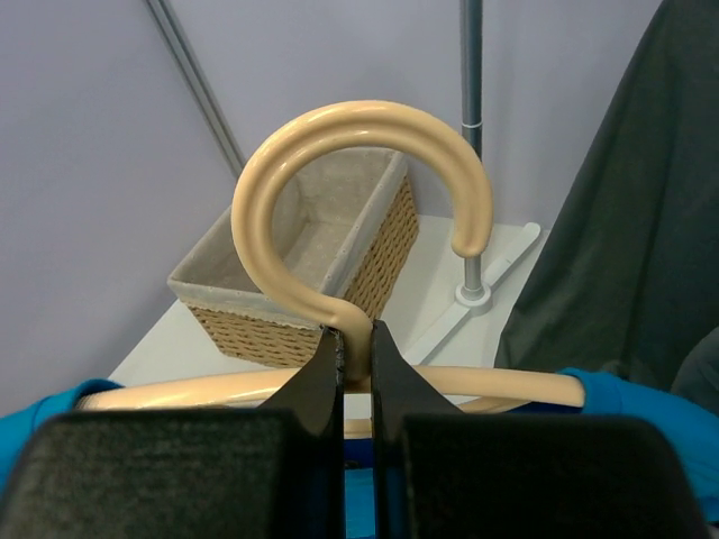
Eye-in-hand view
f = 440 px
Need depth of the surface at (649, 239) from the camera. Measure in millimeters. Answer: The surface at (649, 239) sits about 452 millimeters away.
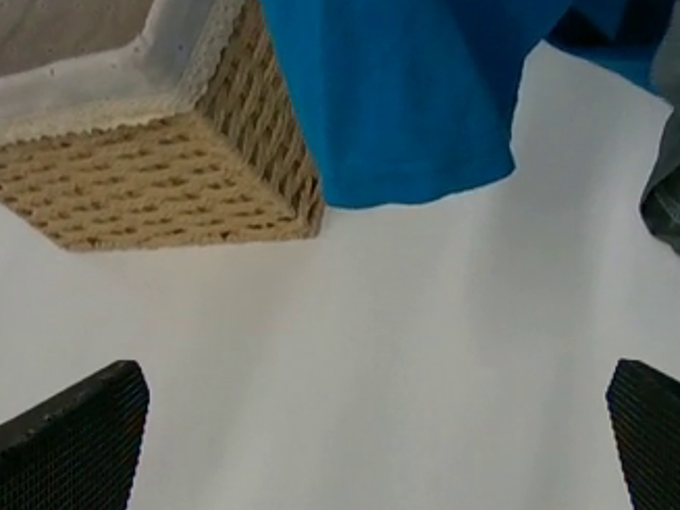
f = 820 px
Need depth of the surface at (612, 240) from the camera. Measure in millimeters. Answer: The surface at (612, 240) sits about 439 millimeters away.
